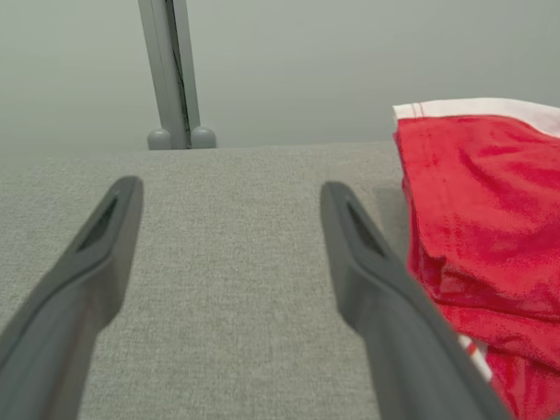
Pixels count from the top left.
The estimated depth of pixel (127, 96) from the camera is 65.3cm.
The estimated depth of pixel (357, 371) from the camera is 22.3cm.
The estimated depth of pixel (548, 409) from the camera is 19.9cm.
The estimated depth of pixel (200, 46) from the camera is 61.3cm.
The estimated depth of pixel (99, 15) from the camera is 57.8cm.
The estimated depth of pixel (145, 168) from the camera is 38.4cm.
Pixel (75, 80) appears at a camera distance of 63.5cm.
The segment joining pixel (75, 80) and pixel (357, 371) has a length of 60.2cm.
